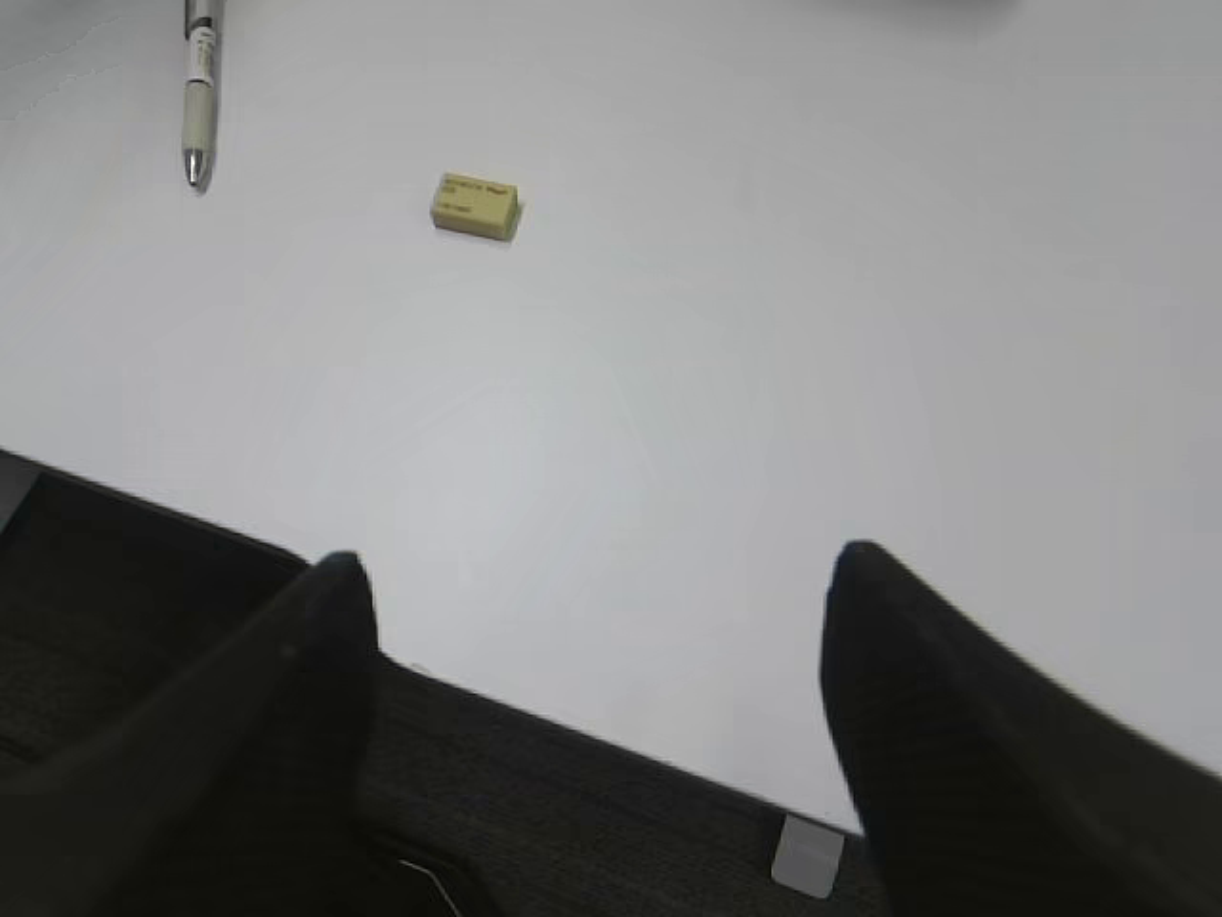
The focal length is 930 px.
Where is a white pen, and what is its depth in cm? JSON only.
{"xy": [197, 123], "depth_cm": 40.5}
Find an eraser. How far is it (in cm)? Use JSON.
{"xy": [468, 205], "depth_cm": 38.1}
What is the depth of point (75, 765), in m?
0.074
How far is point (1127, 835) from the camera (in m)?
0.063
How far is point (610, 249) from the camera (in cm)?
38.5
